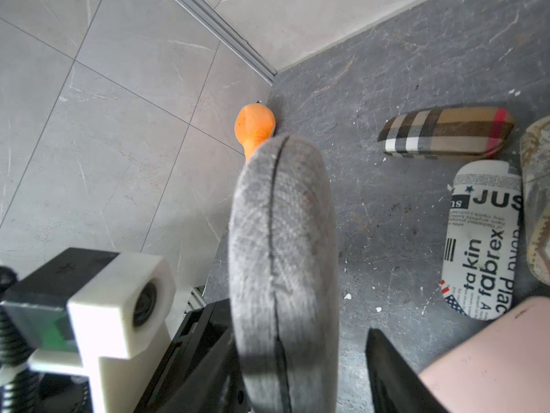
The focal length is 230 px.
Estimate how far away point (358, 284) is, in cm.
35.5
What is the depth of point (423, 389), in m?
0.06
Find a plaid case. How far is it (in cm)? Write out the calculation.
Pixel: (464, 132)
Endpoints: (444, 109), (446, 156)
Span in pixels = √((446 - 444)² + (156 - 109)²) = 47 px
Physical span ≈ 6.0 cm
Depth = focal length × physical span / span in pixels = 230 × 6.0 / 47 = 29.4 cm
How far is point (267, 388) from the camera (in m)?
0.07
